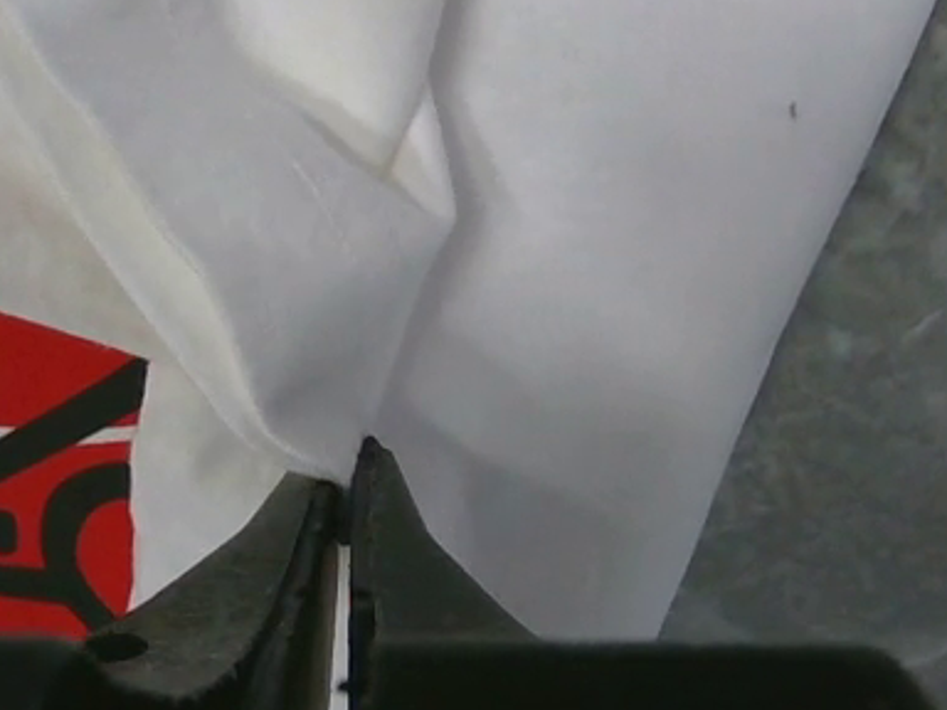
Would a 5 cm advance of the TCP along its approach vector fall short of the white cloth @ x=430, y=107?
1. No
2. Yes
Answer: 1
What is the lateral distance, with direction, from the gripper tips to the white cloth @ x=430, y=107? Roughly is fine.
Answer: 1 cm to the right
